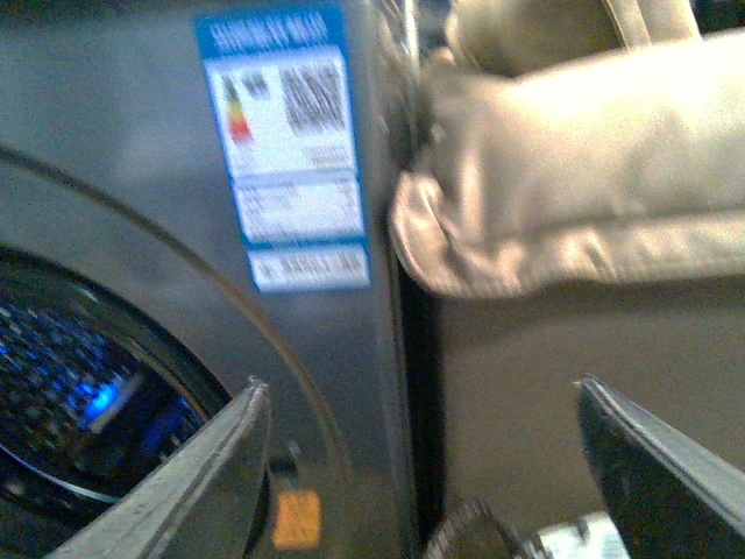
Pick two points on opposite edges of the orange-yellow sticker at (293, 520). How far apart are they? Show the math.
Physical size ~ 3.4 cm
Opposite edges: (277, 520), (320, 520)
Apparent size = 320 - 277 = 43 px
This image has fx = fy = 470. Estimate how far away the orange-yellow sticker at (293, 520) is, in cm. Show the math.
Depth = focal length * physical size / apparent size = 470 * 3.4 / 43 = 37.2 cm
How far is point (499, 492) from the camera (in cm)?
34.0
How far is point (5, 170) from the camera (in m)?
0.24
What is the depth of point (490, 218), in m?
0.24
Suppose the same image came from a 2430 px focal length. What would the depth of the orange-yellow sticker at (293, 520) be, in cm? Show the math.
Depth = focal length * physical size / apparent size = 2430 * 3.4 / 43 = 192.1 cm
